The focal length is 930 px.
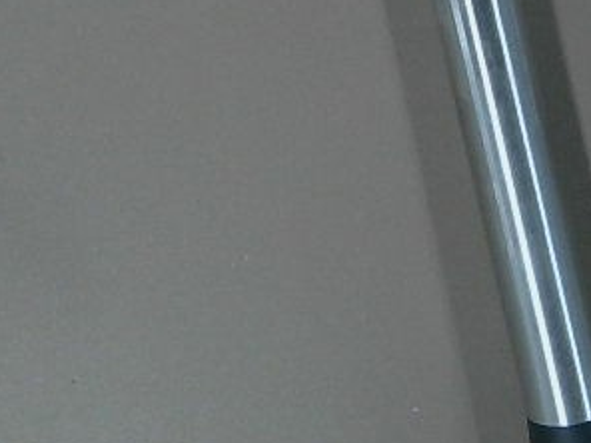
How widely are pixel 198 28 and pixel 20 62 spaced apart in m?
0.052

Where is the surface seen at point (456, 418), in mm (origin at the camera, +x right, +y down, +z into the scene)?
(49, 60, 287)

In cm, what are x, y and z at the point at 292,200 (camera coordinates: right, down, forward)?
(-0.1, -0.6, 27.6)

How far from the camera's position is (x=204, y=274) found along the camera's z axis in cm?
28.1

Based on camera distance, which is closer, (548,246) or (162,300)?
(548,246)

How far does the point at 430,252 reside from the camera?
278mm

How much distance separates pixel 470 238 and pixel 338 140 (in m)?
0.049

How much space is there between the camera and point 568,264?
25.9cm

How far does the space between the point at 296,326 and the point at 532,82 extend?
0.329 feet

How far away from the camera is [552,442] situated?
26.8cm

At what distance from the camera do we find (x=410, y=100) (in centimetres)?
27.0

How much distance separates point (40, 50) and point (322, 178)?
3.50 inches

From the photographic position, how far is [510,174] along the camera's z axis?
255 millimetres

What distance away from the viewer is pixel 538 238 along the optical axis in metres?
0.257

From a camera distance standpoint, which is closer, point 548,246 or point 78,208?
point 548,246

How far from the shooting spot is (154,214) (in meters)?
0.278

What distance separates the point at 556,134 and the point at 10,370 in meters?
0.176

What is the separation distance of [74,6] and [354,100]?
0.278 ft

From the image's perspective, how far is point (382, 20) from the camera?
26.6 centimetres

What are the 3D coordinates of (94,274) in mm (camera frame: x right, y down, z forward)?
(-59, 15, 282)
